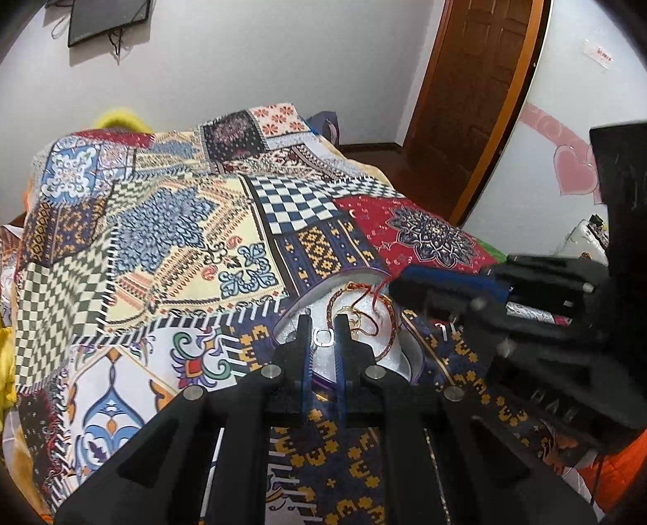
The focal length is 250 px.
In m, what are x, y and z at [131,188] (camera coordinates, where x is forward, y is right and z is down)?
(0.336, -0.336, -0.128)

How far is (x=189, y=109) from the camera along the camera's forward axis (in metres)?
0.954

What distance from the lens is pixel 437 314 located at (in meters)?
0.102

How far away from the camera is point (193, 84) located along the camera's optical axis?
2.851ft

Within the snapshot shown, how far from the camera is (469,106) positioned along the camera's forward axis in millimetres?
1271

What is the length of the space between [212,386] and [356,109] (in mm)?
1819

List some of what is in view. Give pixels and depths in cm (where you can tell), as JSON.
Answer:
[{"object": "small silver square ring", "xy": [323, 336]}, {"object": "wooden door", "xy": [468, 96], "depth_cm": 123.8}, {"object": "patchwork bedspread", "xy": [167, 240], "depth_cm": 21.3}, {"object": "red-gold bangle", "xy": [392, 316]}]

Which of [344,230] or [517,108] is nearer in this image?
[344,230]

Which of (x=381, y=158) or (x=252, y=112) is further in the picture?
(x=381, y=158)

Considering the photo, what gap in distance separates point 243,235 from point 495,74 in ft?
5.951

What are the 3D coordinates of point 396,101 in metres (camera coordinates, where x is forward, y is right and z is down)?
(1.639, 0.565, -1.260)

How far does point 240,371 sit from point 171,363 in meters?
0.049

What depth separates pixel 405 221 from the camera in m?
0.284

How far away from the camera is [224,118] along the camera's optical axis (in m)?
0.579

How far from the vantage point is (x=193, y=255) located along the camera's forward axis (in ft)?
0.685

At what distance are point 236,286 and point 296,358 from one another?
13.4cm

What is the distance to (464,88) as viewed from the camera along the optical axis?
1237mm

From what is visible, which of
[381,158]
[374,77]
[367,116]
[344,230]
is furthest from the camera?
[381,158]
